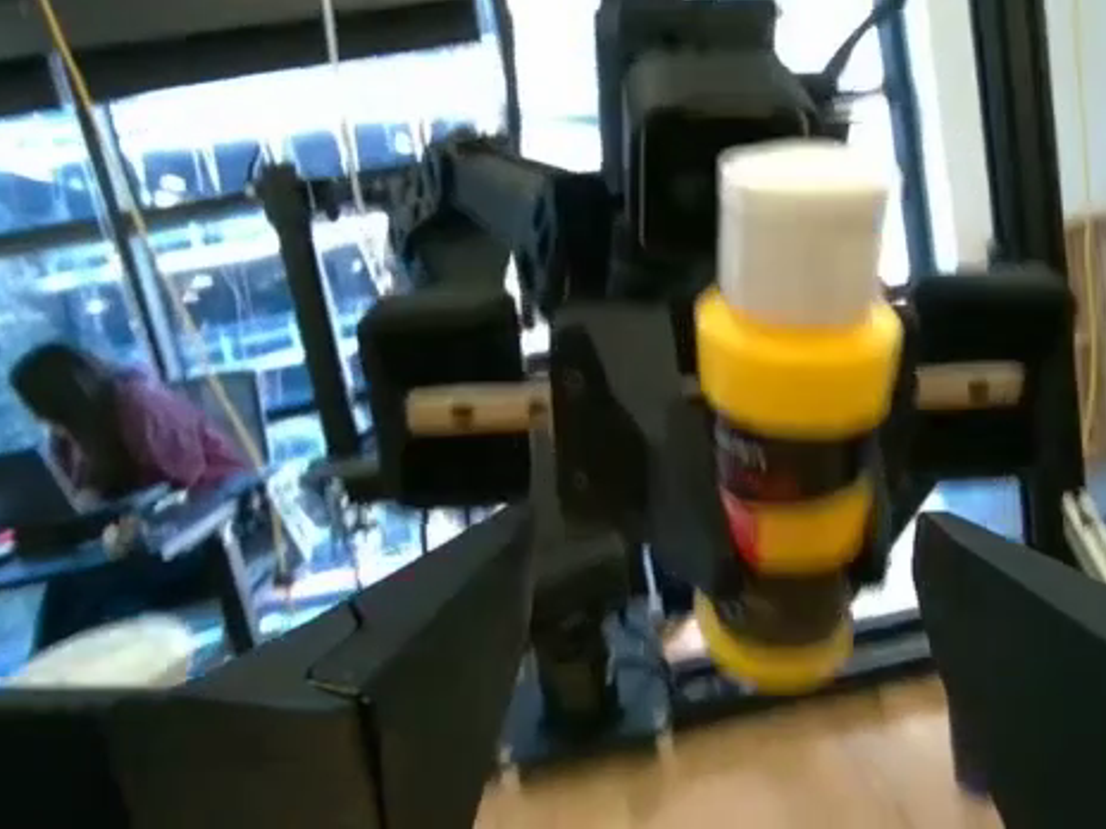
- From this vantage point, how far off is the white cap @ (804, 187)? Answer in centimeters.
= 10.9
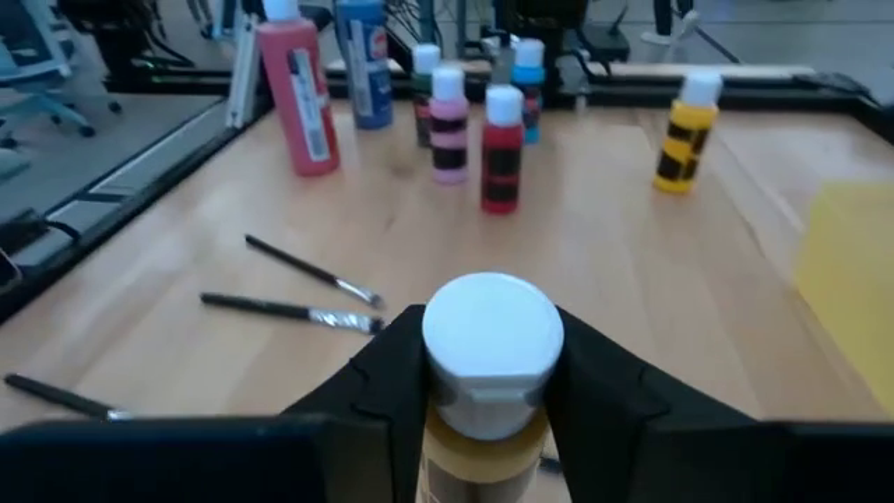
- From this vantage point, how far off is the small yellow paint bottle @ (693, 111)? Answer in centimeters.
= 36.2
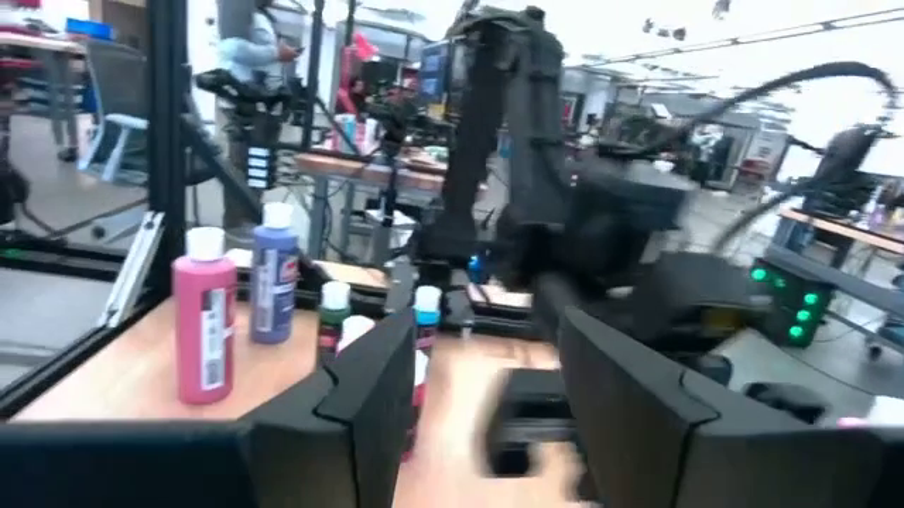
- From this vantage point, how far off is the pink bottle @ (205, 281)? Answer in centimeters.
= 38.9
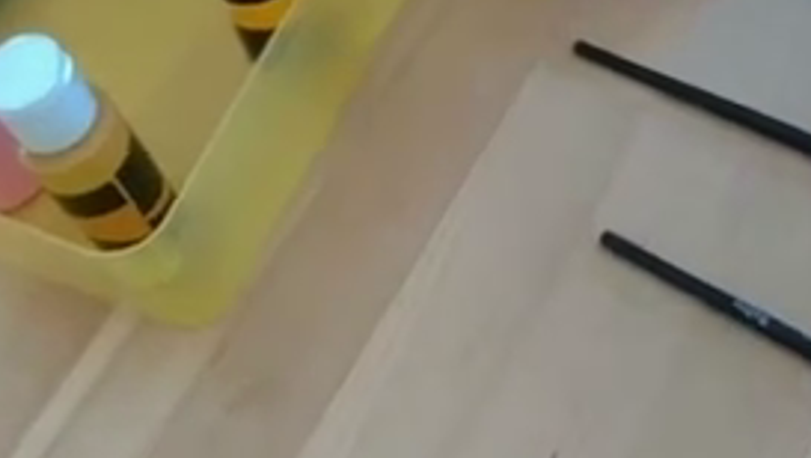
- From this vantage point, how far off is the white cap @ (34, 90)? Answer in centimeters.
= 26.7
